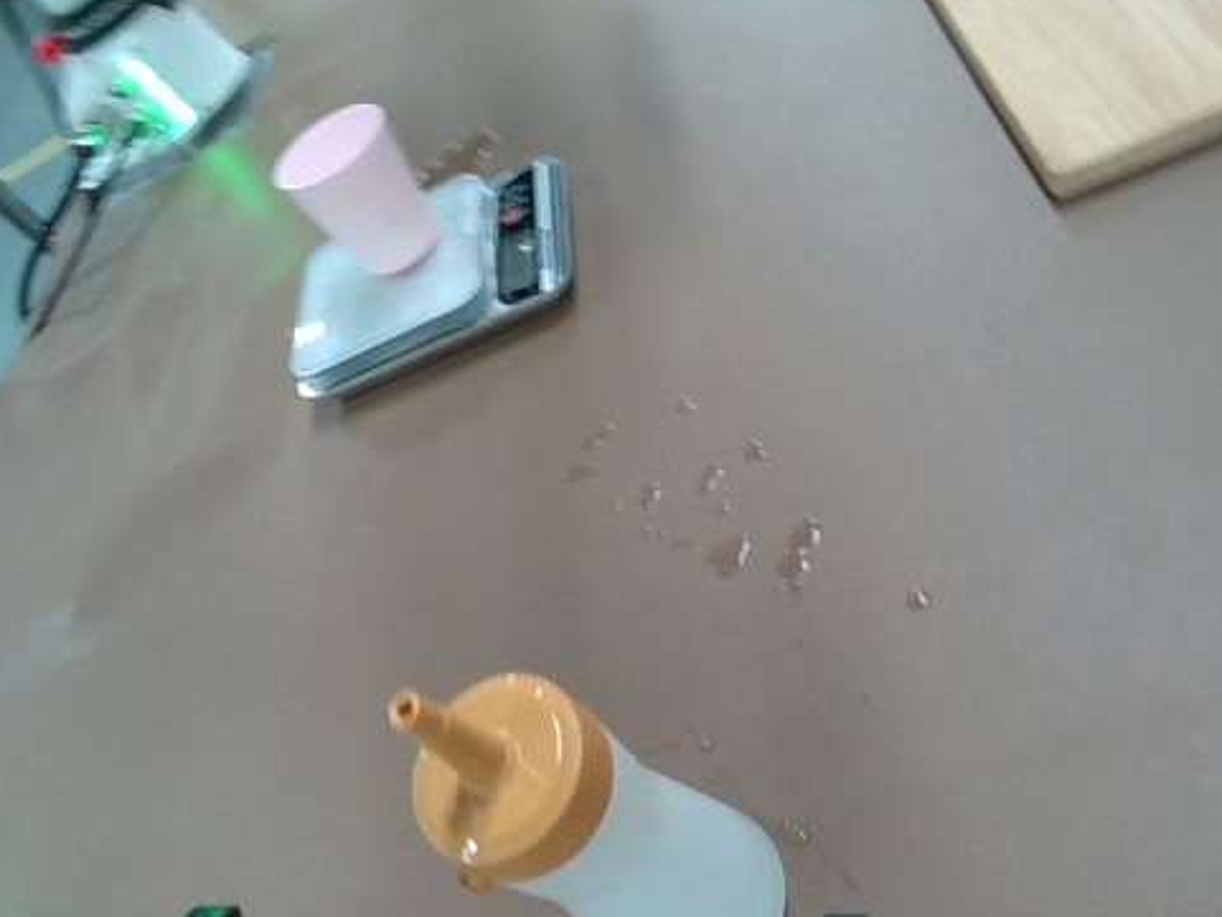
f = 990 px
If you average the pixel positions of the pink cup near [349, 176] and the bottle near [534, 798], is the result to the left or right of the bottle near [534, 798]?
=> left
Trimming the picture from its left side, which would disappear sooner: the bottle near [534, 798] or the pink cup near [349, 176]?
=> the pink cup
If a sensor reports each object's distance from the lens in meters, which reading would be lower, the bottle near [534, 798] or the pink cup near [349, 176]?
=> the bottle
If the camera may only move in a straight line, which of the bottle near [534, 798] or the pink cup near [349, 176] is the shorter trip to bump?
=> the bottle
